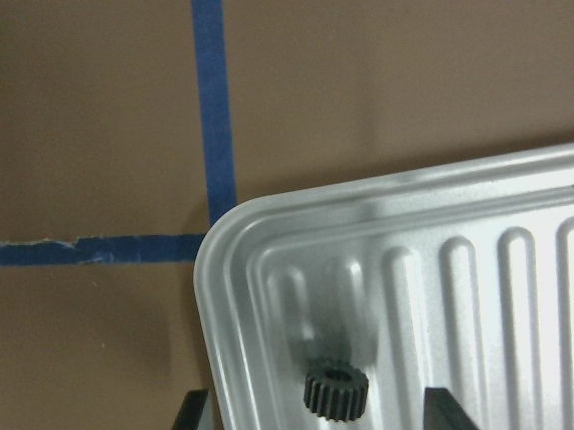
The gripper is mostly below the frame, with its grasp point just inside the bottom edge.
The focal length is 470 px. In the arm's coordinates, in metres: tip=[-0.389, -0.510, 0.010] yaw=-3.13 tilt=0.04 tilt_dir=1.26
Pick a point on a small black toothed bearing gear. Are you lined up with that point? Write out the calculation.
Small black toothed bearing gear: at (336, 387)
Spot straight below the gripper: (315, 409)
Gap right in the picture ≈ 0.006 m
Gap up in the picture ≈ 0.011 m
Picture right, in the arm's axes = (cos(yaw), sin(yaw)) = (cos(-3.13), sin(-3.13)) = (-1.000, -0.012)
Picture up, in the arm's axes = (-sin(yaw), cos(yaw)) = (0.012, -1.000)
Move = gap right × picture right + gap up × picture up = 0.006 × (-1.000, -0.012) + 0.011 × (0.012, -1.000) = (-0.006, -0.011) m
Goal = tip + move = (-0.389, -0.510) + (-0.006, -0.011) = (-0.395, -0.521) m
Length of the move = √((-0.006)² + (-0.011)²) = 0.013 m
Lined up (within 0.02 m)? 0.013 < 0.02, so yes
